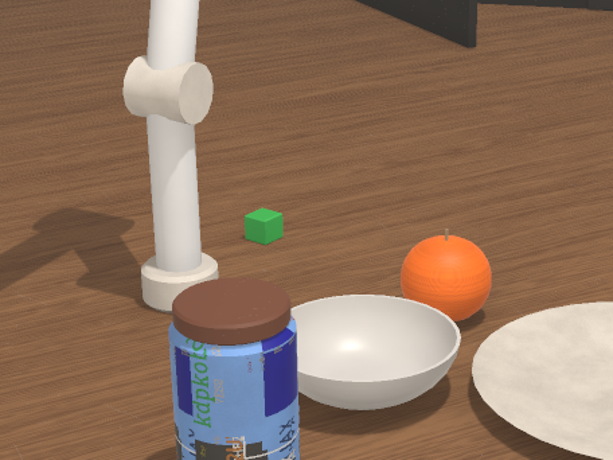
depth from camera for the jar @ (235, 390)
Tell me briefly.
That's 0.91m.

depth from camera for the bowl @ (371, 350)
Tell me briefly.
That's 1.14m.

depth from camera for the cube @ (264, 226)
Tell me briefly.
That's 1.37m.

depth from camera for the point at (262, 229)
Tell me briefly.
That's 1.37m.

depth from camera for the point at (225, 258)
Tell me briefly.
That's 1.34m.

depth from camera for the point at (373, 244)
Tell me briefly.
That's 1.37m.

